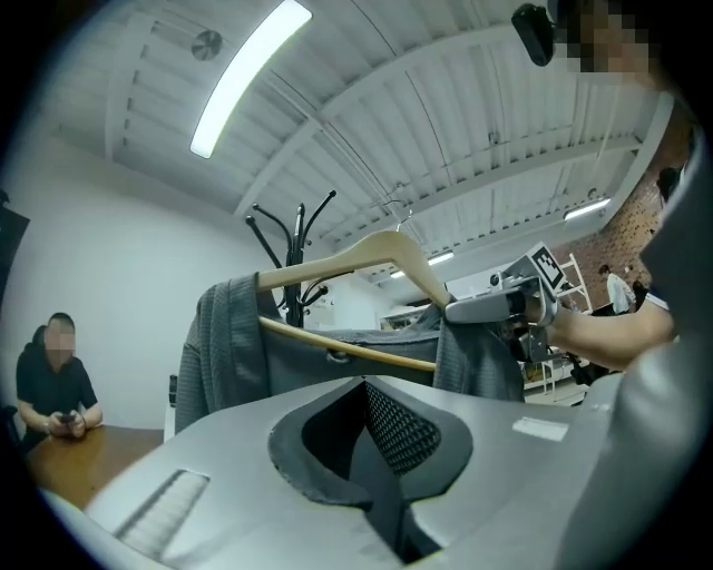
Input: Depth to the spot at (218, 249), please.
Output: 1.35 meters
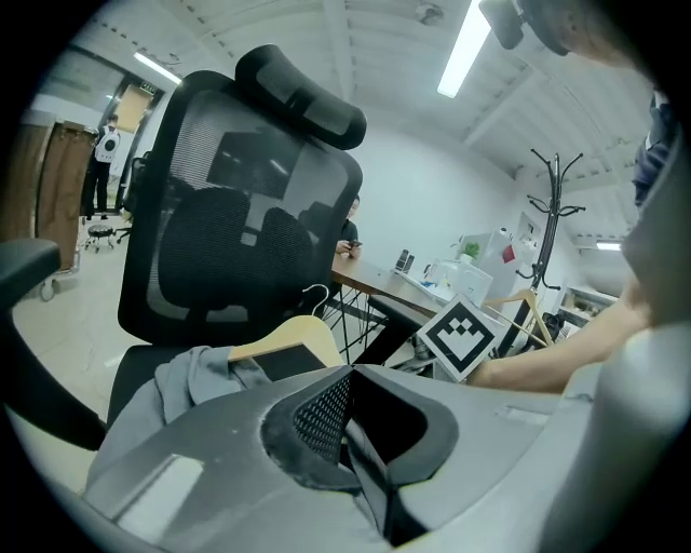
Input: Depth to the spot at (458, 158), please.
Output: 1.50 meters
